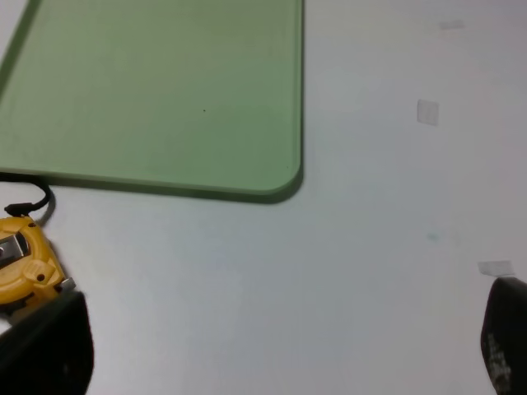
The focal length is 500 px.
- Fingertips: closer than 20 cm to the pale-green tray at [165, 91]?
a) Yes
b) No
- b) No
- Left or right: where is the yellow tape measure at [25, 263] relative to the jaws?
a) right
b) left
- b) left
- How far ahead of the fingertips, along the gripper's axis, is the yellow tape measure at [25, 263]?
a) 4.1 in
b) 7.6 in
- b) 7.6 in
